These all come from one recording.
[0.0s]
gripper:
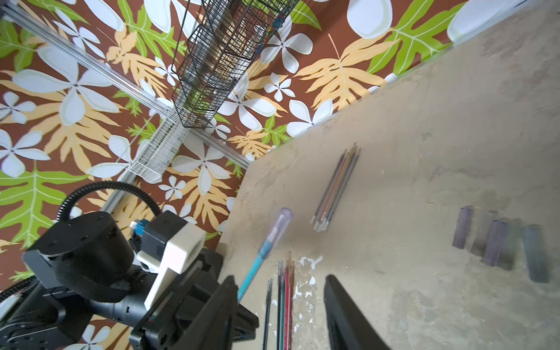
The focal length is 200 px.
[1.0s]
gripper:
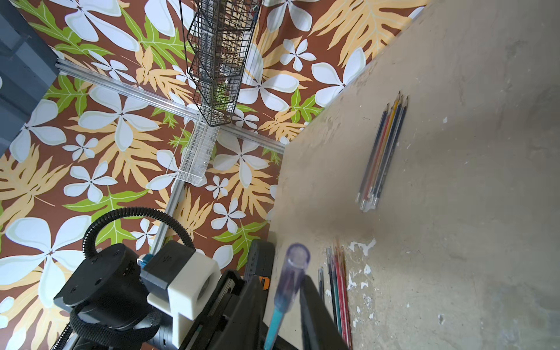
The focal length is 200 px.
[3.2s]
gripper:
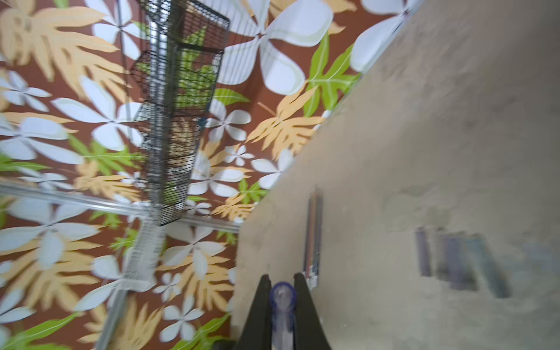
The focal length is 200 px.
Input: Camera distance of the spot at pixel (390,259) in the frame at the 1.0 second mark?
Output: 28.4 cm.
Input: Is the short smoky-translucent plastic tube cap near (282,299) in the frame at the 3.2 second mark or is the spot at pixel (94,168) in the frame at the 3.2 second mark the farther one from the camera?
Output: The spot at pixel (94,168) in the frame at the 3.2 second mark.
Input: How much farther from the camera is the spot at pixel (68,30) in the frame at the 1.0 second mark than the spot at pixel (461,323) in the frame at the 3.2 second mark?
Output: 41.0 cm.
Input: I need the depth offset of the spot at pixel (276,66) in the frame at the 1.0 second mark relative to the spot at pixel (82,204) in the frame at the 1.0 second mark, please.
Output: -11.1 cm.
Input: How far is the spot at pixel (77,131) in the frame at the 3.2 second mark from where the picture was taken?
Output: 53.5 cm.
